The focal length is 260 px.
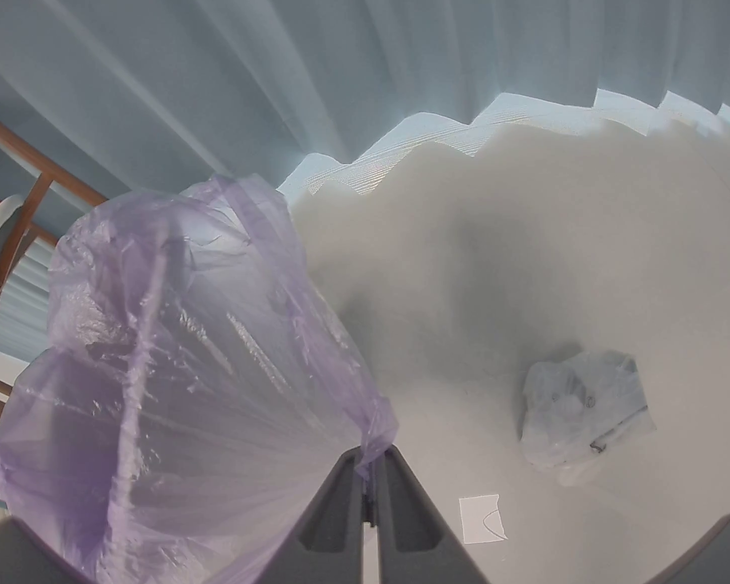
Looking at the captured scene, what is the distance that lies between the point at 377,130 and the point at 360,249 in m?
0.228

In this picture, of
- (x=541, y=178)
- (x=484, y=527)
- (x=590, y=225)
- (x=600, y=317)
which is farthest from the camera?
(x=541, y=178)

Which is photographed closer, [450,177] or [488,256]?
[488,256]

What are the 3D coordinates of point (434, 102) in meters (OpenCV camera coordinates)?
(0.116, -0.329, 0.392)

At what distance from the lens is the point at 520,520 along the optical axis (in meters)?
0.157

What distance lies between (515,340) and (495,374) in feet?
0.135

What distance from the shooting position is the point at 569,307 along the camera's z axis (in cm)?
23.1

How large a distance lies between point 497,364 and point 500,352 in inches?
0.49

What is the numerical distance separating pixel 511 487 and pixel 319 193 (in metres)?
0.523

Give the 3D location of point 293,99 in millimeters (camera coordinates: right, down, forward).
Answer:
(-113, -306, 358)

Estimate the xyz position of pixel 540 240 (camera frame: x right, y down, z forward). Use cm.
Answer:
(21.1, -6.7, 27.8)

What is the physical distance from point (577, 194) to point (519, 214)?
94mm

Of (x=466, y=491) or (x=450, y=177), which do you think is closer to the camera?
(x=466, y=491)

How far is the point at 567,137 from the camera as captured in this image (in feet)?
1.084

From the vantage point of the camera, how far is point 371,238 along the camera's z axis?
382 mm

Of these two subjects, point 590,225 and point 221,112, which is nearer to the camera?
point 590,225

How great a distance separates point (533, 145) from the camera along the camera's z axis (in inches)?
13.71

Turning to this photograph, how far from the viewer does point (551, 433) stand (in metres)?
0.160

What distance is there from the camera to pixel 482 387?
234 mm

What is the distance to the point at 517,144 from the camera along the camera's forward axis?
36.2 cm

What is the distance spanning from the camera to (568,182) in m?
0.296

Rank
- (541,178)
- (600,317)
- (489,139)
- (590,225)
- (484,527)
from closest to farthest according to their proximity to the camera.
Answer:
(484,527) < (600,317) < (590,225) < (541,178) < (489,139)

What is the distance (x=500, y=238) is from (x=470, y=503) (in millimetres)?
296
